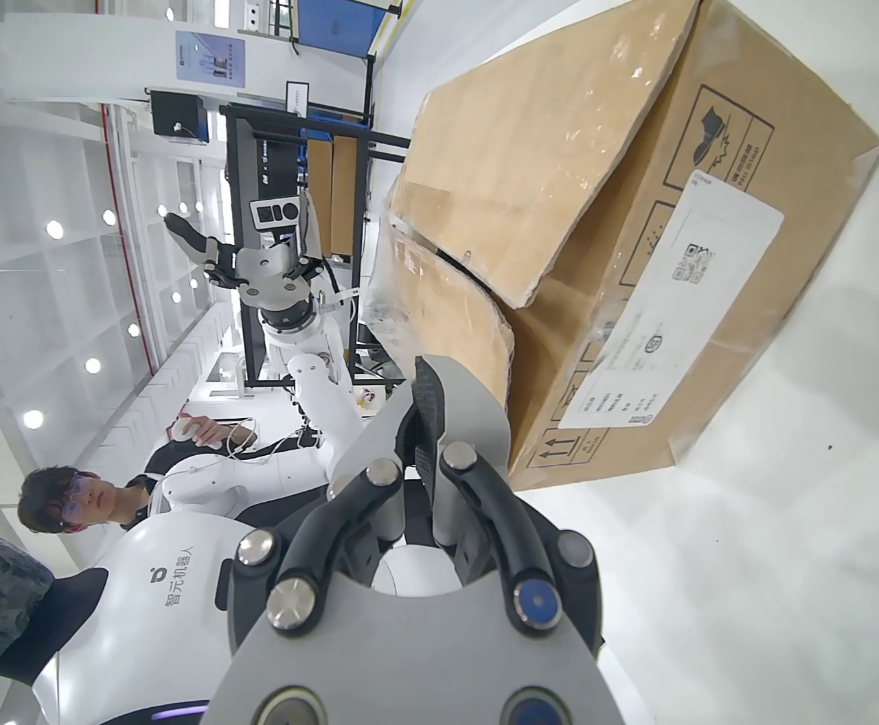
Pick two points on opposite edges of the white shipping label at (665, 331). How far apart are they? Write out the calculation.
True size ≈ 13.2 cm
Edge pixels: (615, 427), (740, 191)
Size in the image = √((740 - 615)² + (427 - 191)²) = 267 px
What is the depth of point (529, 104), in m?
0.166
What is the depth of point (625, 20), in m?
0.112
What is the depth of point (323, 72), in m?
3.010
